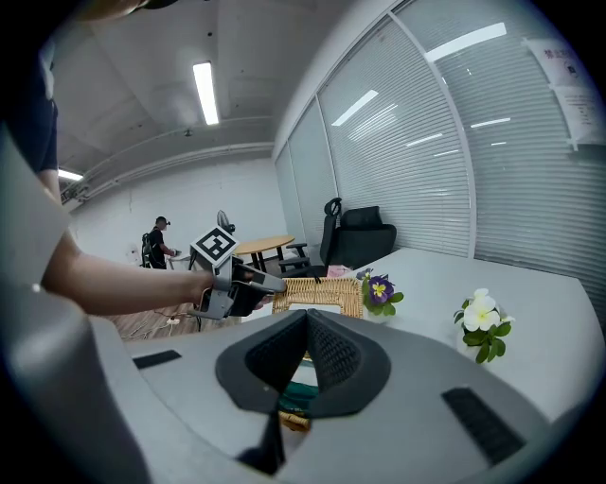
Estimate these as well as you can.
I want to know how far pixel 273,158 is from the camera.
Roughly 3.074 m.
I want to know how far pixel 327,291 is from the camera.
Roughly 0.261 m.
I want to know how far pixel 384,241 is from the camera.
Roughly 0.872 m.
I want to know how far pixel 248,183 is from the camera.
Roughly 3.086 m.
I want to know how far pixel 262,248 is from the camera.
Roughly 1.758 m.
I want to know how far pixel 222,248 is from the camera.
Roughly 0.228 m.
